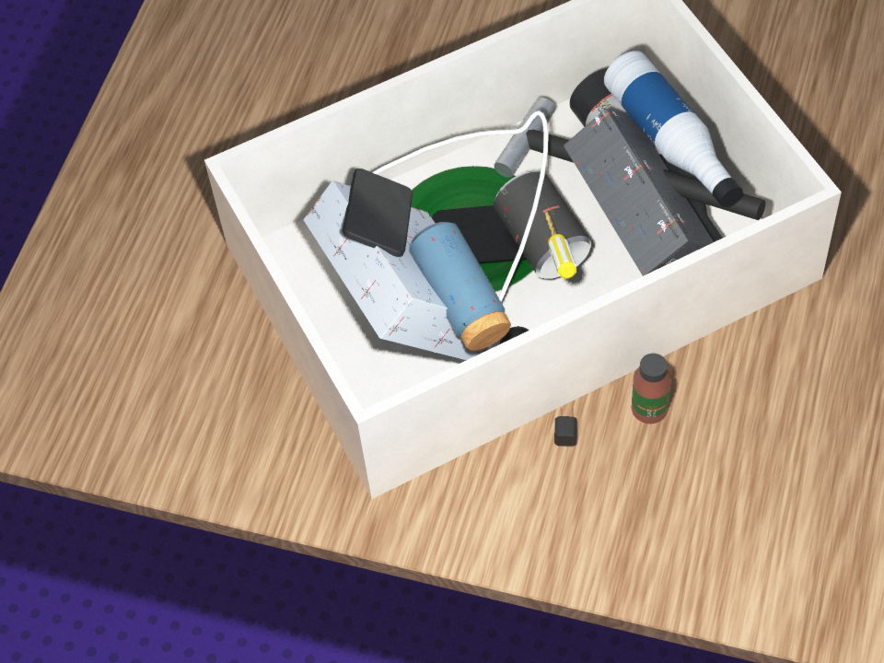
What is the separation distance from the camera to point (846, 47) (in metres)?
2.321

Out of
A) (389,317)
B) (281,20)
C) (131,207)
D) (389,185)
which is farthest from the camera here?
(281,20)

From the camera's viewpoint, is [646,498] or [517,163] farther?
[517,163]

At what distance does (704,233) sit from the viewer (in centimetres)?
207.9

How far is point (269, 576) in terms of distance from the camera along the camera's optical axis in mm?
2693

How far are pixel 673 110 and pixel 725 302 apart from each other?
0.760ft

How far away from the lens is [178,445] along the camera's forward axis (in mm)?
2054

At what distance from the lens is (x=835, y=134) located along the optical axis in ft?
7.365

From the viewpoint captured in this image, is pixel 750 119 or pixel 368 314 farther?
pixel 750 119

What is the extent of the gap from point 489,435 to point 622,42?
562mm

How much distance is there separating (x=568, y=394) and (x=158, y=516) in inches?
19.08

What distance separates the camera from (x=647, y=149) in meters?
2.111

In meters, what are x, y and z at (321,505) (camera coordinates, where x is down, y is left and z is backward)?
(0.194, 0.134, -2.003)

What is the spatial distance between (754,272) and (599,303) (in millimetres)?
218

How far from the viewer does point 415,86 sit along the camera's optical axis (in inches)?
83.60

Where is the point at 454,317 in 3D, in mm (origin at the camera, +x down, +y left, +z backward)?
(-15, -13, -1932)

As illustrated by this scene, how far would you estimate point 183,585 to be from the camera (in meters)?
2.693
